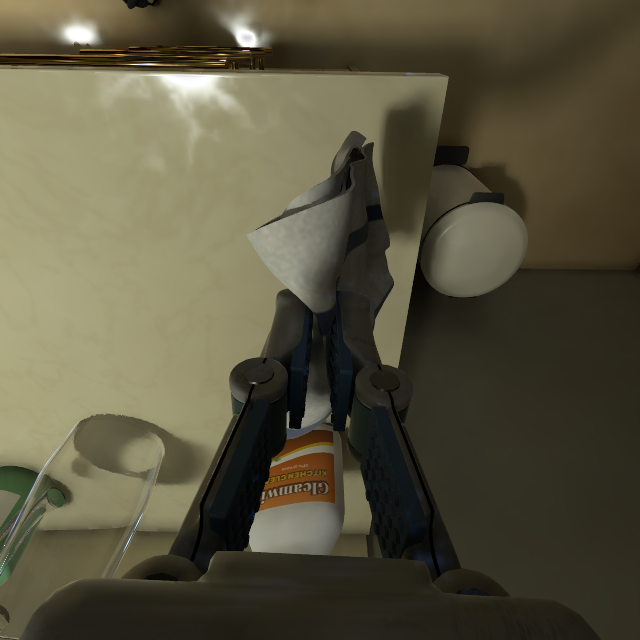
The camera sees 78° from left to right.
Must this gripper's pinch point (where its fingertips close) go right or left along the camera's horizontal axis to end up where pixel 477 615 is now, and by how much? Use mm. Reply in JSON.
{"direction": "right", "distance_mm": 19}

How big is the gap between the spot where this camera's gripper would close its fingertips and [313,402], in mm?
24

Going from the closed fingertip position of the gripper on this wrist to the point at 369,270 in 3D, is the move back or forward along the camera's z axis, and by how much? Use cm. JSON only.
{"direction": "forward", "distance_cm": 9.7}

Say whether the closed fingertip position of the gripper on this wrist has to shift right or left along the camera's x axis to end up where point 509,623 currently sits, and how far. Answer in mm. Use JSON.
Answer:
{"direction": "right", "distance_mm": 23}

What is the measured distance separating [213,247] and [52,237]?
13.5 centimetres

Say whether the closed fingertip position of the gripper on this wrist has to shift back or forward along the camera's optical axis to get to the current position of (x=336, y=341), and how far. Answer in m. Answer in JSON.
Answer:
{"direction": "back", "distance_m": 0.018}

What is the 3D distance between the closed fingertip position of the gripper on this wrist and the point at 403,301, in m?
0.249

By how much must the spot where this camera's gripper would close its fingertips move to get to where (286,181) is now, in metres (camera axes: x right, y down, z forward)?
(-0.026, -0.115, 0.171)

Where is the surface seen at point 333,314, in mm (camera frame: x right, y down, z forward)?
(4, -2, 126)

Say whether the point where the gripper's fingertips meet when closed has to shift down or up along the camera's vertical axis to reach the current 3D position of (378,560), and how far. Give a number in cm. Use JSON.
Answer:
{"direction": "down", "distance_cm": 2.8}

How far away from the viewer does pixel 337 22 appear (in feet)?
3.209

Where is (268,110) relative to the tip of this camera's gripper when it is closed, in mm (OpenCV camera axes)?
(-37, -155, 143)

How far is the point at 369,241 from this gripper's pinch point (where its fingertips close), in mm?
104

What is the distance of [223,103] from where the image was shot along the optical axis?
277 mm

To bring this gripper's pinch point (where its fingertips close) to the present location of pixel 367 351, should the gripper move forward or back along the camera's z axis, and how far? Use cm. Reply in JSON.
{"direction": "back", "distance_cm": 2.3}

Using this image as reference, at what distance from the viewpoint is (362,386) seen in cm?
10.0

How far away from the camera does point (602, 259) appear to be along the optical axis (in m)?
1.351

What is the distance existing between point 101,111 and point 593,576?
0.826m

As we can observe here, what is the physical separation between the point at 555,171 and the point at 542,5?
42.2 centimetres

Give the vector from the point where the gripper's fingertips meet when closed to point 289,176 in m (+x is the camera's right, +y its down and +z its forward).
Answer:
(-0.024, -0.118, 0.169)
